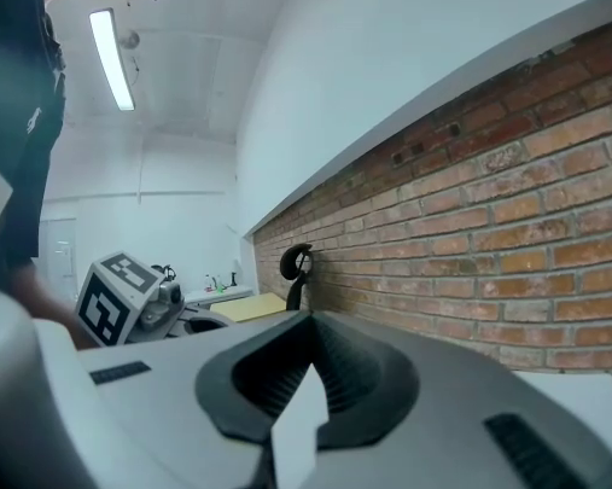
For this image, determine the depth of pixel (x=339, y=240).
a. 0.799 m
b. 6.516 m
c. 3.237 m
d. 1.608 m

a.

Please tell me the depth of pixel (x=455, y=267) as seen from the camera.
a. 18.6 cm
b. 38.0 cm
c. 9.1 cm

b.

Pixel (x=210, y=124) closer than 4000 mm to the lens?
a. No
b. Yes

b.

